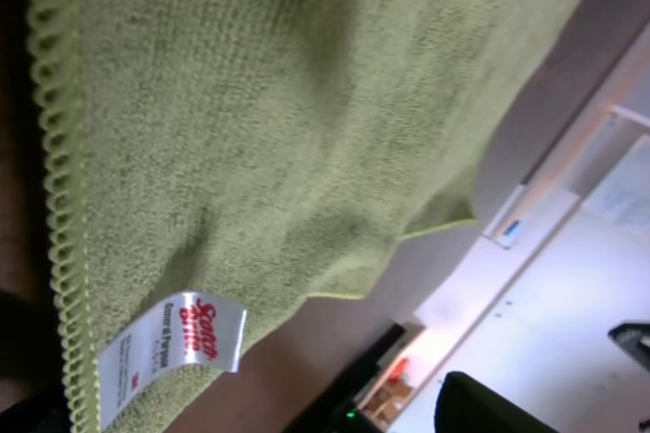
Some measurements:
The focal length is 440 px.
Which side would I find the white tag near (189, 330) on relative to my fingers, left or right?

Left.

What distance along the pointing axis separates the jaws from the white tag near (189, 330)?

~2.4 centimeters.

How far across, left or right, is the green cloth near (269, 124) from the jaws?

Right 0.2 centimeters.

Compute the depth of the green cloth near (269, 124) in camera coordinates.

~9.9 centimeters.

